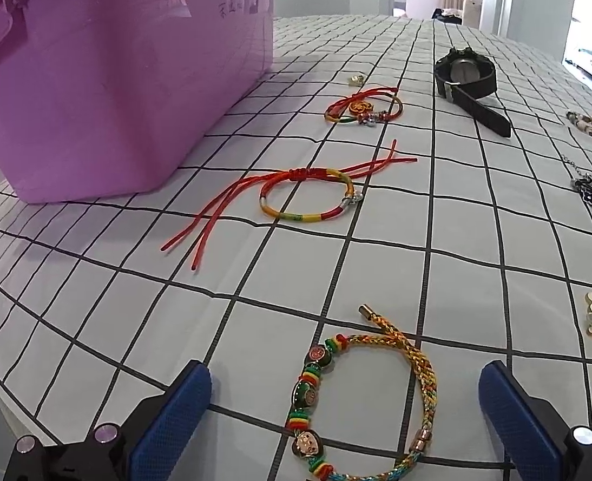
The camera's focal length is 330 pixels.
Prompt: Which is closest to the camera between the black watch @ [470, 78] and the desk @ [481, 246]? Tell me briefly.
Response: The desk, by the look of it.

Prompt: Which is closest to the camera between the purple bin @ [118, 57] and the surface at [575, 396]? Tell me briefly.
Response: The surface at [575, 396], by the look of it.

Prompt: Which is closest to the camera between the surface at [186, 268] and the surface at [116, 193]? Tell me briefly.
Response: The surface at [186, 268], by the look of it.

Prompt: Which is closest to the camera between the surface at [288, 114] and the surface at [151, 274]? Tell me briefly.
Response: The surface at [151, 274], by the look of it.

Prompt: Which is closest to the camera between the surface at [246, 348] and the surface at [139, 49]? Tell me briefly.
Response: The surface at [246, 348], by the look of it.

